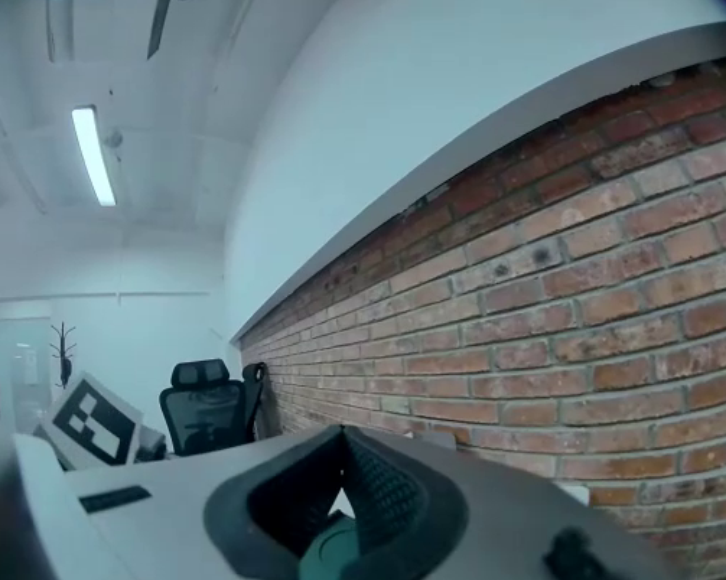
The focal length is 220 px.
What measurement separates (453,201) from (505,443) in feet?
1.85

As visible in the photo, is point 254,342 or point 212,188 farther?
point 212,188

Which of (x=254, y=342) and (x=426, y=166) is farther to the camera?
(x=254, y=342)

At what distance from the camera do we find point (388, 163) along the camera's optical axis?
1.591 ft

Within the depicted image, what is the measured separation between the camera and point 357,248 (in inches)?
30.86

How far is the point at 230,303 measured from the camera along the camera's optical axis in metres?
2.27

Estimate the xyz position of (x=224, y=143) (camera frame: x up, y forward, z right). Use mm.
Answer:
(1520, 1765, -1330)

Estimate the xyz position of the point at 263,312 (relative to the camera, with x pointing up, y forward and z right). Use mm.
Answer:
(-140, 1359, -664)

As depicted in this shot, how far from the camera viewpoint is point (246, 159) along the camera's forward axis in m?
2.04

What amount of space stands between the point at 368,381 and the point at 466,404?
1.113 ft

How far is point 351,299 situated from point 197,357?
8.969ft

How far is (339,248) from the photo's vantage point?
0.73 m

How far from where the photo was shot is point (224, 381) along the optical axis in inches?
44.43

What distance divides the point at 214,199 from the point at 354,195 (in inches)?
110.13

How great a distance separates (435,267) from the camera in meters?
0.54

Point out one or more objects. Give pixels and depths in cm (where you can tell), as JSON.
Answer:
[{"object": "black office chair", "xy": [202, 398], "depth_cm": 101.3}, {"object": "box", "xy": [328, 566]}]

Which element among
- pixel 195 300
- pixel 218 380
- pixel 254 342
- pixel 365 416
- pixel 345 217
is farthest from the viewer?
pixel 195 300

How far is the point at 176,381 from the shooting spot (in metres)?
0.94
